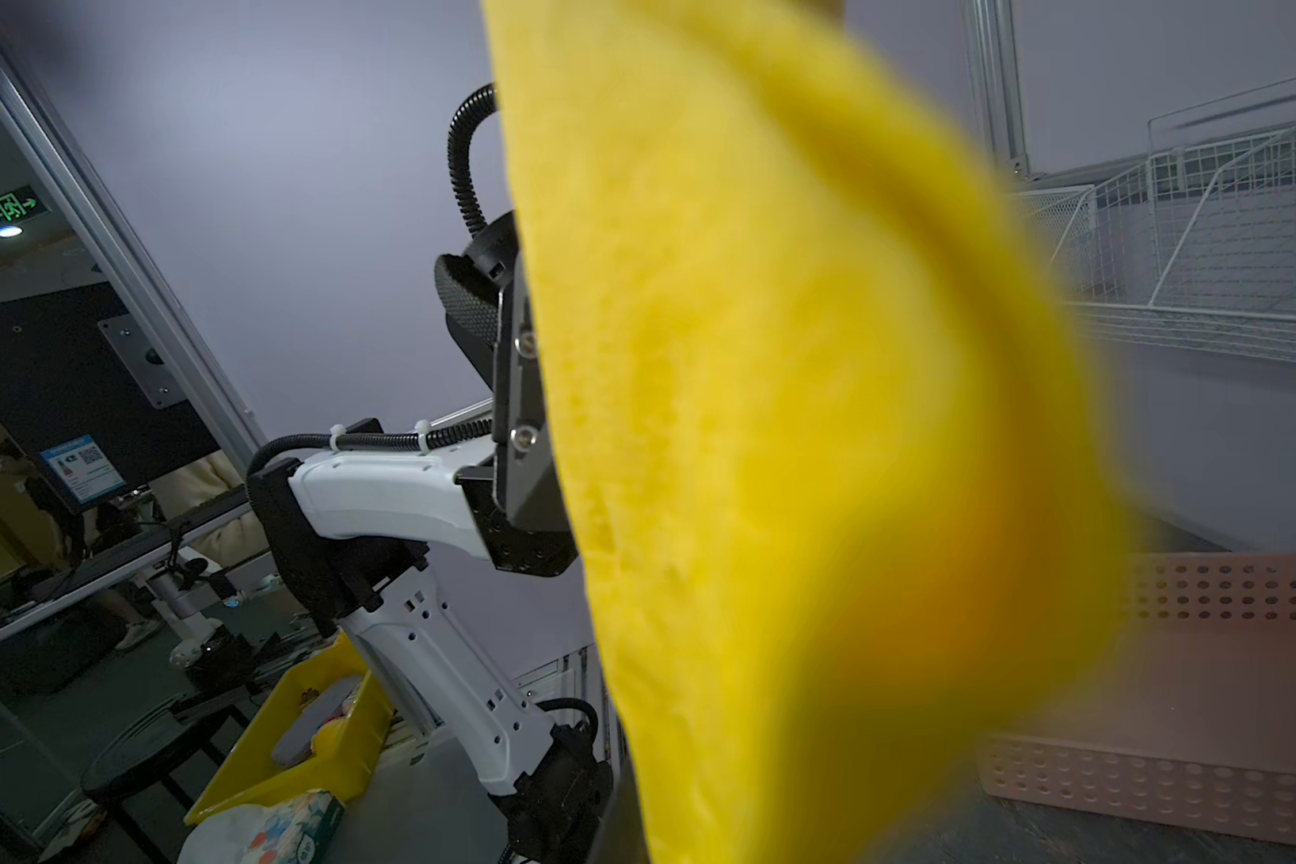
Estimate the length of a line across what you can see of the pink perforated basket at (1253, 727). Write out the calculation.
True size ≈ 23.2 cm
Edges: (1201, 828), (1246, 553)
Size in the image = √((1246 − 1201)² + (828 − 553)²) = 279 px
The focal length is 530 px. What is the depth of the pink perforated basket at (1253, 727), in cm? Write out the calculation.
Depth = focal length × true size / size in the image = 530 × 23.2 / 279 = 44.1 cm
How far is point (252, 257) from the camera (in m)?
0.615
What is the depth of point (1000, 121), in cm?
68.7
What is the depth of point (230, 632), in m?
1.151
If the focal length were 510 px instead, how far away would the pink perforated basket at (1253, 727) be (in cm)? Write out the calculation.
Depth = focal length × true size / size in the image = 510 × 23.2 / 279 = 42.4 cm
